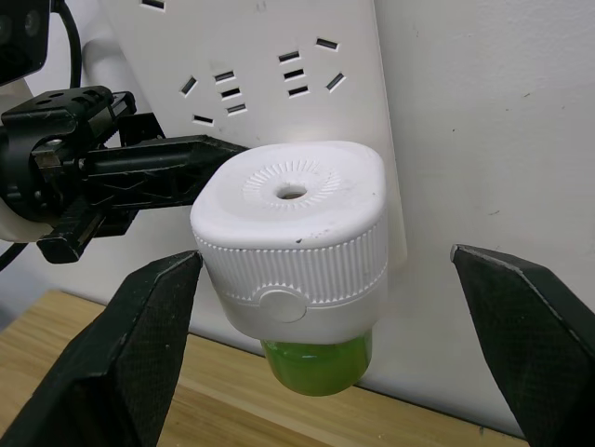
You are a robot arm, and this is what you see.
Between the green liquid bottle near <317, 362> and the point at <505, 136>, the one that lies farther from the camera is the point at <505, 136>.
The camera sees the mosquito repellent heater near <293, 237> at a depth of 0.086 meters.
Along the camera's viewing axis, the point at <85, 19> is 0.207 meters out.
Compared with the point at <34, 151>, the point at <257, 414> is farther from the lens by 0.202 meters.
